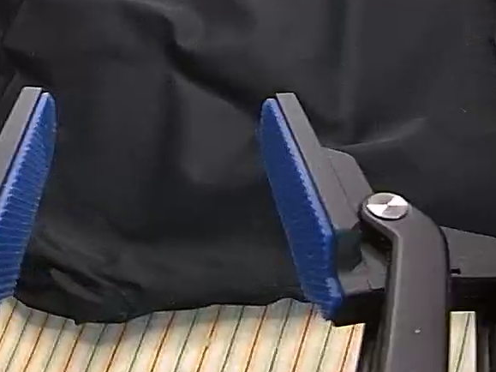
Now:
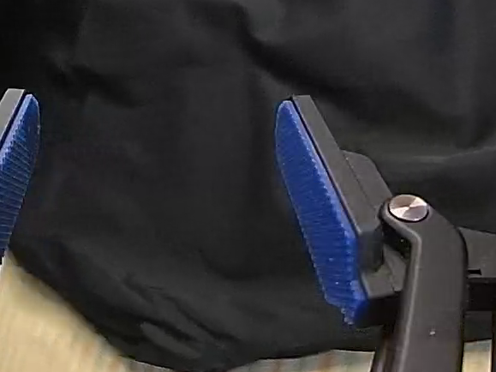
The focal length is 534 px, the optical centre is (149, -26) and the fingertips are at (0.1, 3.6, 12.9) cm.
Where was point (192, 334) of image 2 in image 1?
[98, 281]
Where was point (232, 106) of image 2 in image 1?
[148, 96]
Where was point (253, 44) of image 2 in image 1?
[174, 48]
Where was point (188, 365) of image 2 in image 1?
[91, 312]
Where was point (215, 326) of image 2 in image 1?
[118, 276]
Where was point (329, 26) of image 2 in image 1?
[241, 42]
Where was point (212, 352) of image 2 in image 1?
[114, 298]
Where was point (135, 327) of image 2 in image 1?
[44, 273]
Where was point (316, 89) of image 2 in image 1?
[219, 89]
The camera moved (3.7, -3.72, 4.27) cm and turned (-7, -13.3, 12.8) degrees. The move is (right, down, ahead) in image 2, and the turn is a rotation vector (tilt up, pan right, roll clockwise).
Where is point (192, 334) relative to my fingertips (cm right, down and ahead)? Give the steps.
Match in image 1: (98, 281)
Lens distortion: too large to triangulate
Estimated depth ~ 16.7 cm
Right of the camera ~ 1.6 cm
Down from the camera ~ 13.6 cm
Offset = (right, down, depth) - fingertips = (1.6, 13.6, 16.7) - (0.1, 3.6, 12.9) = (1.5, 10.0, 3.8) cm
Between the fingers? no
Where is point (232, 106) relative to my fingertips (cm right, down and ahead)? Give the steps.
Match in image 1: (148, 96)
Lens distortion: small
Corrected for the turn = (148, 96) rotated by (7, 13.3, -12.8) degrees = (293, 15)
Disparity in y = 15 - 106 = -91 px
Pixels from centre = 15 - (-26) = 41 px
Depth = (focal length * move down - pixels from centre * move ahead) / disparity = (534 * (-3.72) - 41 * 4.27) / (-91) = (-1986.48 - 175.07) / (-91) = -2161.55 / (-91) = 23.8 cm
Right of the camera ~ 3.8 cm
Down from the camera ~ 6.0 cm
Offset = (right, down, depth) - fingertips = (3.8, 6.0, 23.8) - (0.1, 3.6, 12.9) = (3.7, 2.4, 10.9) cm
Between the fingers? no
